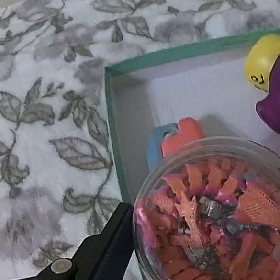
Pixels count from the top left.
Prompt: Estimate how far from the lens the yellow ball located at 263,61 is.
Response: about 19.7cm

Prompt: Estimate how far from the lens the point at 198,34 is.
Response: about 26.7cm

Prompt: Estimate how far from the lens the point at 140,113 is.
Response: about 23.8cm

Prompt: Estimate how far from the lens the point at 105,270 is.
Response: about 8.5cm

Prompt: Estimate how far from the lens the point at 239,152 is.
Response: about 10.8cm

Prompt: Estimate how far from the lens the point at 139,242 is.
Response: about 10.3cm

